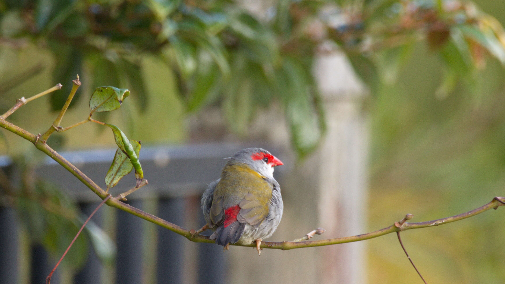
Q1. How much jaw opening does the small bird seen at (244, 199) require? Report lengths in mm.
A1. 72 millimetres

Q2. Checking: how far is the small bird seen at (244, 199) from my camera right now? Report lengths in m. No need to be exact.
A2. 0.80 metres

